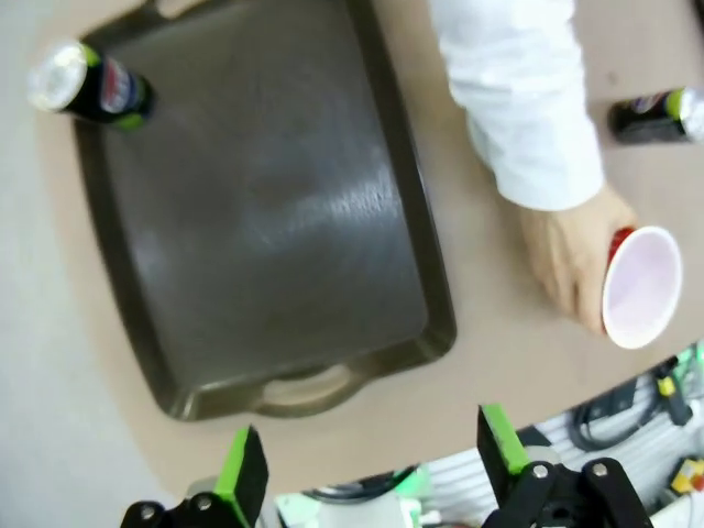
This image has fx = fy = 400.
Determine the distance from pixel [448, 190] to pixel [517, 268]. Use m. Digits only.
0.102
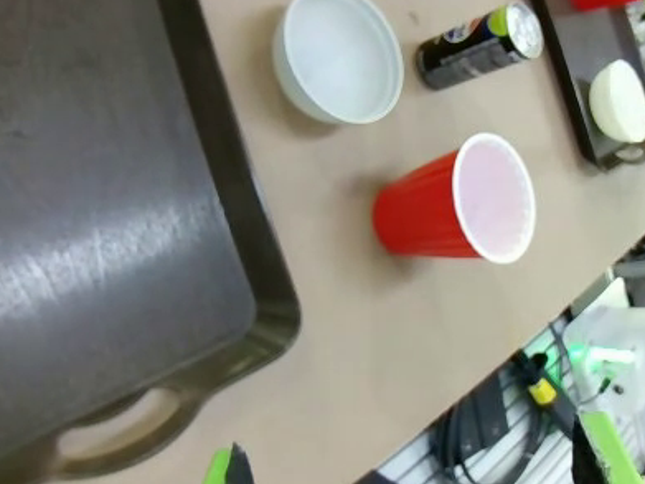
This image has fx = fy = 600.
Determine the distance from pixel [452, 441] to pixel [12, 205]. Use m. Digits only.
0.579
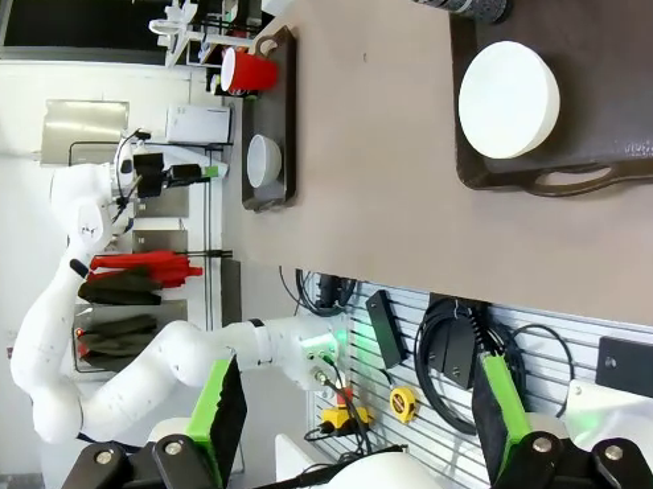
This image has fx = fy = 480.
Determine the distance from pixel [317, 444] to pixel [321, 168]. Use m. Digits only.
0.705
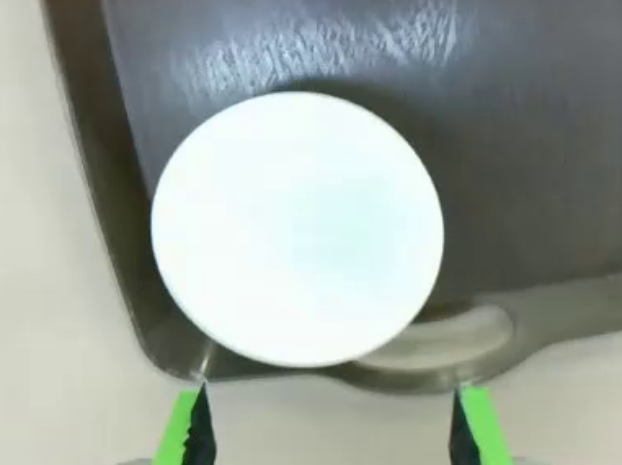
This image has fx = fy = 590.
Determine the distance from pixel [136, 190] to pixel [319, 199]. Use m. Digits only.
0.104
